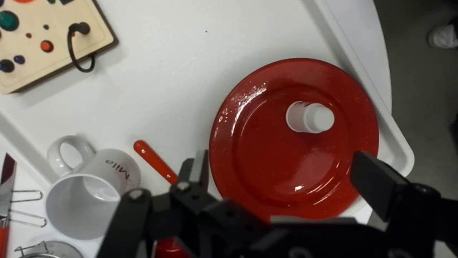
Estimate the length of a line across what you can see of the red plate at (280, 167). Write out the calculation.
Actual size ≈ 25.6 cm
Edges: (209, 142), (378, 135)
Size in pixels = √((378 - 209)² + (142 - 135)²) = 169 px
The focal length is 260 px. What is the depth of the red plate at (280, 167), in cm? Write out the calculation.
Depth = focal length · actual size / size in pixels = 260 · 25.6 / 169 = 39.4 cm
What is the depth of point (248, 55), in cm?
37.0
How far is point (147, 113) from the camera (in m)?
0.368
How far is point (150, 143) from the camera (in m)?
0.376
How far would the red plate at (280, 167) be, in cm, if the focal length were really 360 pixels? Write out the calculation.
Depth = focal length · actual size / size in pixels = 360 · 25.6 / 169 = 54.5 cm
